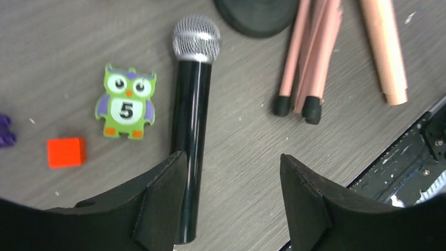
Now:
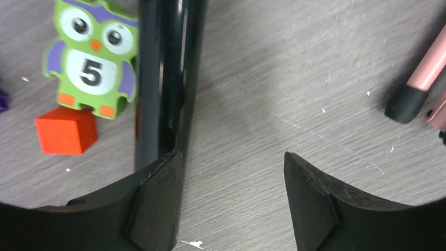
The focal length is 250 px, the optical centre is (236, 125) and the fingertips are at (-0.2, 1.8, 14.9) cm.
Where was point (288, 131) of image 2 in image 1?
[222, 135]
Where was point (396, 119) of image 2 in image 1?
[280, 114]
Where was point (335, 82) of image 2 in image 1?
[242, 101]
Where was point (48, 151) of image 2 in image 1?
[55, 165]
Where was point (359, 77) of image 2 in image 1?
[254, 96]
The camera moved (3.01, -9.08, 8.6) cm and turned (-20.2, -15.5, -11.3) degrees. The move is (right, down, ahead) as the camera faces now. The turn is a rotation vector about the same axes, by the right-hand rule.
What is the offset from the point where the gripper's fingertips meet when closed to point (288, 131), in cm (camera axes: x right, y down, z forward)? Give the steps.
In image 1: (222, 135)
Lens distortion: small
Without the rotation = (222, 135) rotated by (20.2, 15.5, 11.3) degrees = (299, 47)
Disparity in y = 47 - 131 = -84 px
Pixels from centre = 47 - 125 = -78 px
Depth = (focal length · move down - pixels from centre · move ahead) / disparity = (250 · (-9.08) - (-78) · 8.6) / (-84) = (-2270 - (-670.8)) / (-84) = -1599.2 / (-84) = 19.0 cm
Right of the camera = (x - centre x) · depth / focal length = (288 - 236) · 19.0 / 250 = 4.0 cm
Down from the camera = (y - centre y) · depth / focal length = (131 - 125) · 19.0 / 250 = 0.5 cm
Offset = (right, down, depth) - fingertips = (4.0, 0.5, 19.0) - (-0.2, 1.8, 14.9) = (4.2, -1.3, 4.1) cm
Would the fingertips close on that exact spot? no
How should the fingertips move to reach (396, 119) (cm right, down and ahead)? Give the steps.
In image 1: (280, 114)
Lens distortion: small
Without the rotation = (280, 114) rotated by (20.2, 15.5, 11.3) degrees = (374, 33)
Disparity in y = 33 - 119 = -86 px
Pixels from centre = 33 - 125 = -92 px
Depth = (focal length · move down - pixels from centre · move ahead) / disparity = (250 · (-9.08) - (-92) · 8.6) / (-86) = (-2270 - (-791.2)) / (-86) = -1478.8 / (-86) = 17.2 cm
Right of the camera ≈ 11.2 cm
Down from the camera ≈ -0.5 cm
Offset = (right, down, depth) - fingertips = (11.2, -0.5, 17.2) - (-0.2, 1.8, 14.9) = (11.4, -2.3, 2.3) cm
Would the fingertips close on that exact spot? no
